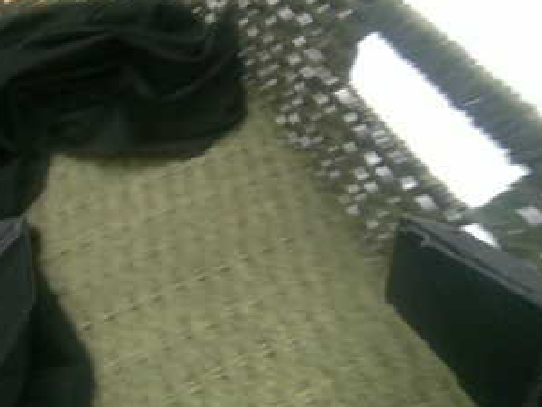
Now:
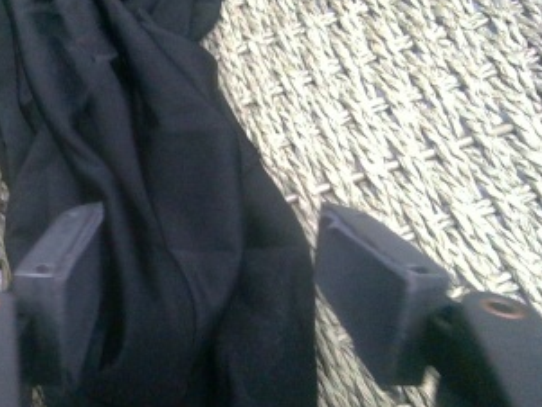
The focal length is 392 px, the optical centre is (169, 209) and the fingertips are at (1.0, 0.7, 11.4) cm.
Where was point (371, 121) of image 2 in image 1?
[143, 264]
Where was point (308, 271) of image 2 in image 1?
[87, 383]
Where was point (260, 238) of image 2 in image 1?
[60, 358]
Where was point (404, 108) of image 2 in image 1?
[164, 254]
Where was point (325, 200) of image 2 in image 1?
[109, 324]
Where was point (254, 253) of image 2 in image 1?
[54, 370]
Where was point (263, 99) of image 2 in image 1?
[73, 249]
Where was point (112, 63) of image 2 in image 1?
out of view
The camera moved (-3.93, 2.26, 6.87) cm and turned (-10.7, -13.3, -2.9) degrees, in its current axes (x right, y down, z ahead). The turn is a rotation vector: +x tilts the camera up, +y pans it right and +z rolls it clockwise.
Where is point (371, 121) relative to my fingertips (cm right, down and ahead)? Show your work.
In image 1: (143, 264)
Lens distortion: small
Without the rotation = (143, 264) rotated by (10.7, 13.3, 2.9) degrees = (234, 191)
Shift in x = 234 - 371 = -137 px
Pixels from centre = 234 - 169 = 65 px
Depth = (focal length * move right - pixels from centre * move ahead) / shift = (392 * (-3.93) - 65 * 6.87) / (-137) = (-1540.56 - 446.55) / (-137) = -1987.11 / (-137) = 14.5 cm
Right of the camera = (x - centre x) * depth / focal length = (371 - 169) * 14.5 / 392 = 7.5 cm
Down from the camera = (y - centre y) * depth / focal length = (121 - 209) * 14.5 / 392 = -3.3 cm
From the fingertips = (right, down, depth) - fingertips = (7.5, -3.3, 14.5) - (1.0, 0.7, 11.4) = (6.5, -4.0, 3.1) cm
If I closed now, would that point be between the fingertips? no
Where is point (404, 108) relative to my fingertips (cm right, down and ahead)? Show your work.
In image 1: (164, 254)
Lens distortion: small
Without the rotation = (164, 254) rotated by (10.7, 13.3, 2.9) degrees = (256, 182)
Shift in x = 256 - 404 = -148 px
Pixels from centre = 256 - 169 = 87 px
Depth = (focal length * move right - pixels from centre * move ahead) / shift = (392 * (-3.93) - 87 * 6.87) / (-148) = (-1540.56 - 597.69) / (-148) = -2138.25 / (-148) = 14.4 cm
Right of the camera = (x - centre x) * depth / focal length = (404 - 169) * 14.4 / 392 = 8.6 cm
Down from the camera = (y - centre y) * depth / focal length = (108 - 209) * 14.4 / 392 = -3.7 cm
From the fingertips = (right, down, depth) - fingertips = (8.6, -3.7, 14.4) - (1.0, 0.7, 11.4) = (7.6, -4.4, 3.0) cm
If I closed now, would that point be between the fingertips? no
